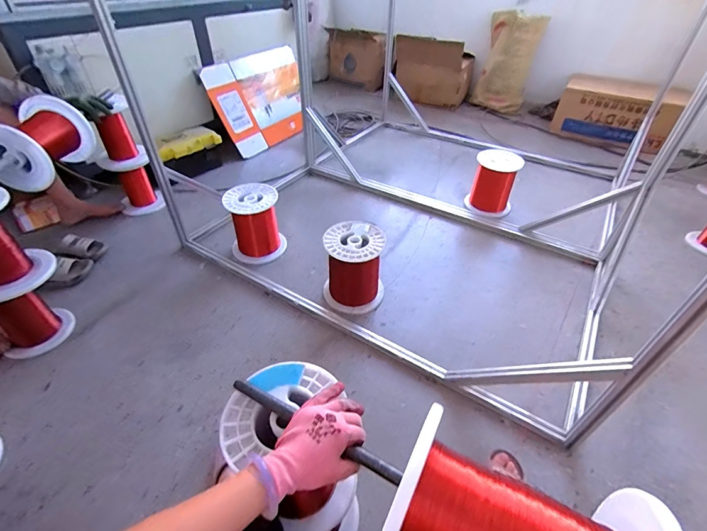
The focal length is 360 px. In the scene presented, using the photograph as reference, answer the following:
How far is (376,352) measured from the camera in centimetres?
109.9

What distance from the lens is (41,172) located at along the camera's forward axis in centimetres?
109.3

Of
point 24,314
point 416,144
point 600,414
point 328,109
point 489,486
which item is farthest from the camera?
point 328,109

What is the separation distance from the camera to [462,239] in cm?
151.6

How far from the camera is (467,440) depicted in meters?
0.870

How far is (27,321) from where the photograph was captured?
1.069 m

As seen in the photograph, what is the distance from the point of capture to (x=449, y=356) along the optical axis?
112.8 centimetres

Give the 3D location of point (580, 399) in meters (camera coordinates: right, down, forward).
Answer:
(0.595, 0.350, 0.947)

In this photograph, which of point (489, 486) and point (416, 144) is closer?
point (489, 486)

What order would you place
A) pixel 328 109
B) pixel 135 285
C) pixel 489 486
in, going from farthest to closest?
pixel 328 109, pixel 135 285, pixel 489 486

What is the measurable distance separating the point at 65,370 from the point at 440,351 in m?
1.107

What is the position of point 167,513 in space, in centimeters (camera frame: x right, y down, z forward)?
(-17.1, 22.7, 33.1)

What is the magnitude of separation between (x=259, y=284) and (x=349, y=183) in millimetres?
706

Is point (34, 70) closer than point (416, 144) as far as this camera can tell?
Yes

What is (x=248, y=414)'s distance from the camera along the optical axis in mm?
496

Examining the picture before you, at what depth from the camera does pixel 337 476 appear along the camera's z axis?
429 millimetres

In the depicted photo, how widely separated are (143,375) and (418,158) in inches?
65.87

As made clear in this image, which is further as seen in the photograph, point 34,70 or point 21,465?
point 34,70

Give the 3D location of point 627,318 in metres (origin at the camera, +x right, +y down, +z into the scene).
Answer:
(0.905, 0.173, 1.193)

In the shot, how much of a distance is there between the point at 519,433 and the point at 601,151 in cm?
202.4

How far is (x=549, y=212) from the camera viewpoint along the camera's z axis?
5.452ft

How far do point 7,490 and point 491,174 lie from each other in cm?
181.2

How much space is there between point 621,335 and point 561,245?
1.456 feet
